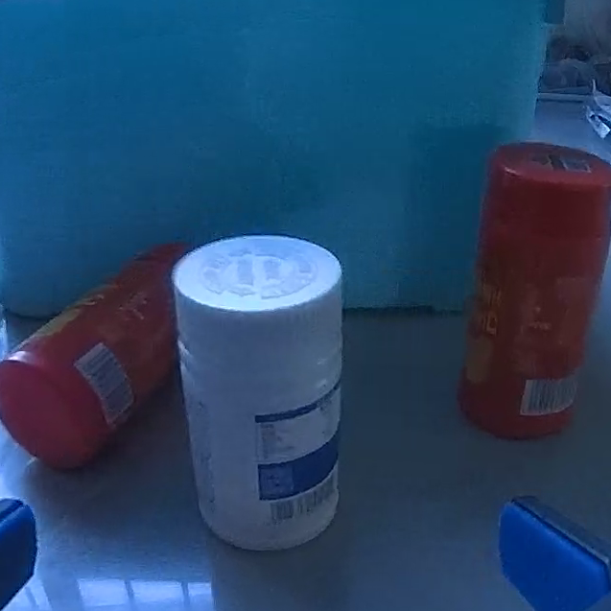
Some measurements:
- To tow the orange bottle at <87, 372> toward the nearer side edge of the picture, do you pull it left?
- yes
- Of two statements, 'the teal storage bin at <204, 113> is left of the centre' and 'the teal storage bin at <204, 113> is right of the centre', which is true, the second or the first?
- the first
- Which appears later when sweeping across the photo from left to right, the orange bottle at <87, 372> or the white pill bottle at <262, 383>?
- the white pill bottle
